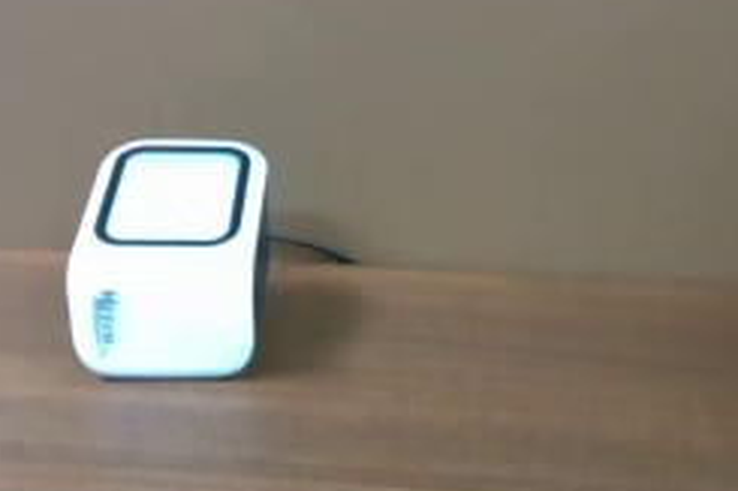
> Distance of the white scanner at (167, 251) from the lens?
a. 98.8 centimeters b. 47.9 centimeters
b. 47.9 centimeters
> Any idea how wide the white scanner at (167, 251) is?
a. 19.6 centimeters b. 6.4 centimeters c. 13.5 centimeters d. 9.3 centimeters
d. 9.3 centimeters
